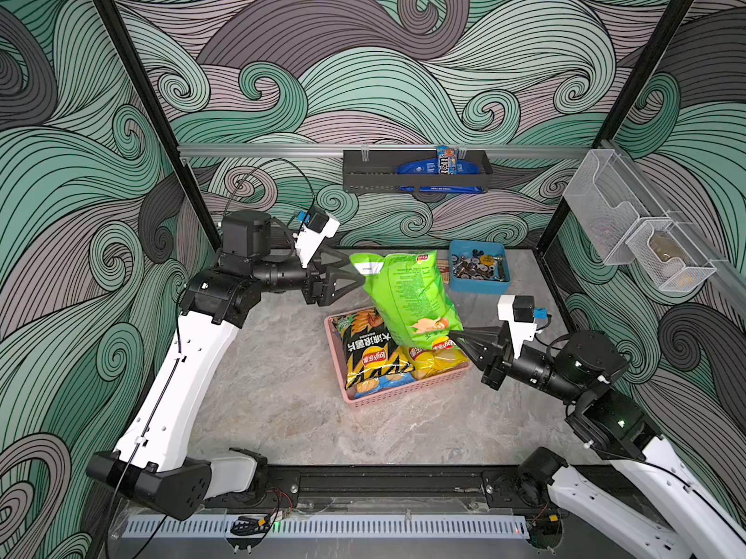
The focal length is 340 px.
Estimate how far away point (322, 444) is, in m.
0.816
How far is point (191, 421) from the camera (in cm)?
42.2
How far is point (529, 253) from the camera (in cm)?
123.1
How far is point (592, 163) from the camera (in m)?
0.859
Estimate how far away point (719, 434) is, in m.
0.653
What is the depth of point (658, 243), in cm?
69.8
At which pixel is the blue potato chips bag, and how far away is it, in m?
(388, 383), 0.860 m
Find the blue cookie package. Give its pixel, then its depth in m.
(423, 167), 0.947 m
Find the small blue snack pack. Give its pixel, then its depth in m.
(446, 157), 0.925 m
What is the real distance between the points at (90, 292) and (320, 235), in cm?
52.6
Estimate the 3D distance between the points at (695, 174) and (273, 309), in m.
1.084
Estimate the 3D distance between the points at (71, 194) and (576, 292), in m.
1.332
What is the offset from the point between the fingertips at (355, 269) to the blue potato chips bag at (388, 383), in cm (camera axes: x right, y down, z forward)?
7.5, 28.5, 25.2
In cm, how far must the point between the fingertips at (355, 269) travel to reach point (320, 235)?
10.9
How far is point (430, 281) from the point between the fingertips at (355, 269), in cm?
15.3
